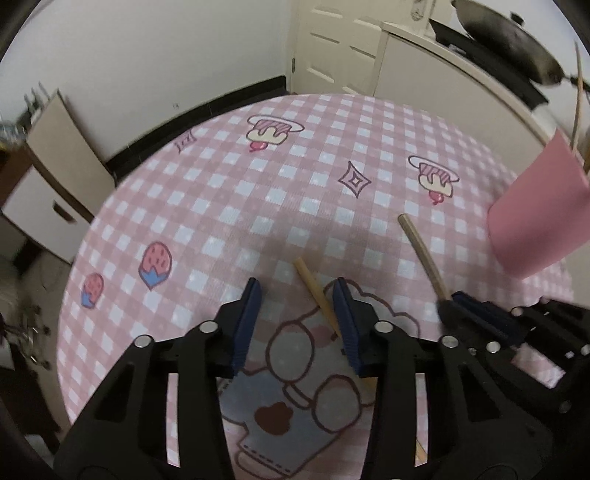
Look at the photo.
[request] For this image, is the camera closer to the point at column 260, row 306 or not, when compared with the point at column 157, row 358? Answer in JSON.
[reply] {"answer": false}
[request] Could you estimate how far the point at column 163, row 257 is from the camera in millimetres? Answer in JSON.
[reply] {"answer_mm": 131}
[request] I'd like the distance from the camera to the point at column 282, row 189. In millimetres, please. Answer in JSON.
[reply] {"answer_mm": 158}
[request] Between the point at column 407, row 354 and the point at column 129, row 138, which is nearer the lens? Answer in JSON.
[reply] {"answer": "point at column 407, row 354"}
